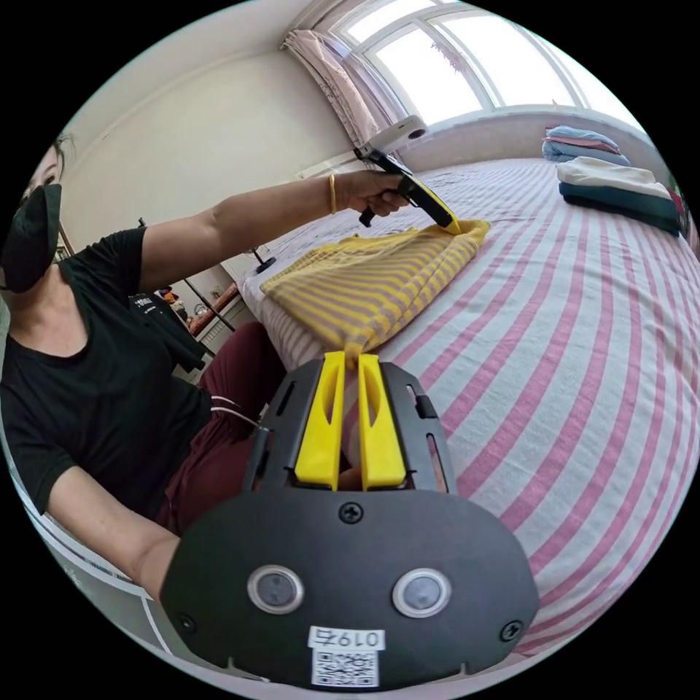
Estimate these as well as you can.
[request] Depth estimate for the spot at pixel column 211, row 351, please.
Options: 1.16 m | 2.03 m
[reply] 2.03 m
[request] Of the spot at pixel column 329, row 235 and the spot at pixel column 191, row 322, which one is farther from the camera?
Options: the spot at pixel column 329, row 235 | the spot at pixel column 191, row 322
[reply] the spot at pixel column 191, row 322
[request] Please tell me the depth of the spot at pixel column 506, row 314 as seen from the camera.
Options: 0.34 m | 0.22 m
[reply] 0.22 m
[request] Depth reading at the spot at pixel column 488, row 249?
Options: 0.17 m | 0.34 m
[reply] 0.34 m
[request] Distance from camera: which is greater, the spot at pixel column 292, row 240 or the spot at pixel column 458, row 454?
Options: the spot at pixel column 292, row 240 | the spot at pixel column 458, row 454
[reply] the spot at pixel column 292, row 240
[request] How far off is the spot at pixel column 211, row 351 from the spot at pixel column 292, row 240?
Options: 1.65 m | 3.07 m
[reply] 1.65 m
